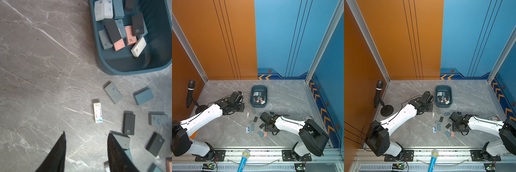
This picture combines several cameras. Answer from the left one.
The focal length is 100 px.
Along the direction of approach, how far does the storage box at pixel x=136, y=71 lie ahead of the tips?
Roughly 10.9cm.
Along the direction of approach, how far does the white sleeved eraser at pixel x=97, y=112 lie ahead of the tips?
Roughly 10.6cm.
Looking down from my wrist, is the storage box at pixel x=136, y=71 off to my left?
No.
